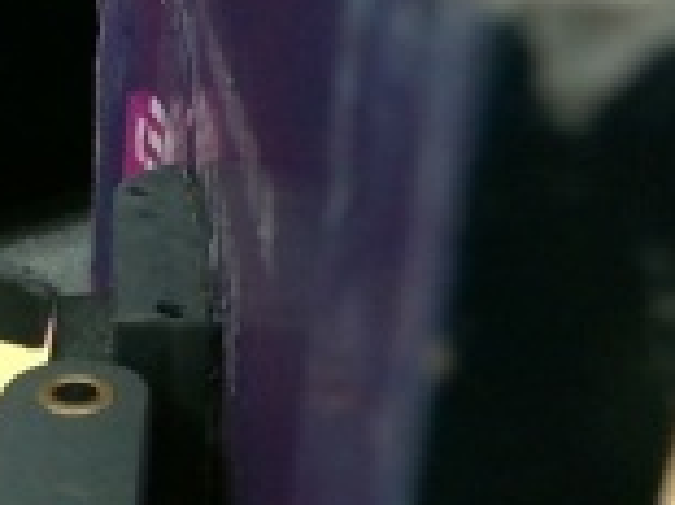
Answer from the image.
Question: Give the depth of the spot at pixel x=28, y=494 relative to the camera. Answer in centimeters. Number only.
Answer: 6.2

Question: What's the camera's distance to the spot at pixel x=6, y=446 (centimeters)? Number only.
Answer: 6.7

Question: How long would a straight line from the spot at pixel x=115, y=424 to the spot at pixel x=10, y=424 be (centimeters)? Number only.
Answer: 0.8

Question: Need depth of the spot at pixel x=158, y=363 from the camera. Answer in centimeters. Number only.
Answer: 8.4

Question: Guess how far the spot at pixel x=128, y=441 is from the lens. Answer in centimeters. Number only.
Answer: 6.9

Question: what depth is the spot at pixel x=10, y=424 at
Answer in centimeters. Number only.
Answer: 6.9

Question: What is the distance between the spot at pixel x=6, y=446 and the spot at pixel x=71, y=502, measured point to point (centimeters)? Number only.
Answer: 0.8

